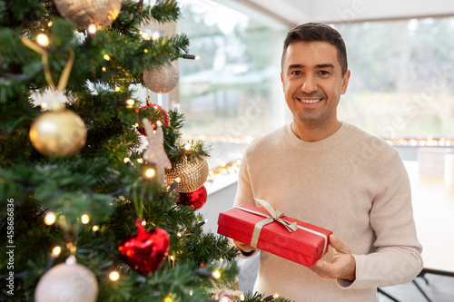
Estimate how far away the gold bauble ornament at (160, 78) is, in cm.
72.9
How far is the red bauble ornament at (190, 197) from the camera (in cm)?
108.3
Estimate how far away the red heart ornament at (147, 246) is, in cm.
64.7
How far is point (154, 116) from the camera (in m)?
0.80
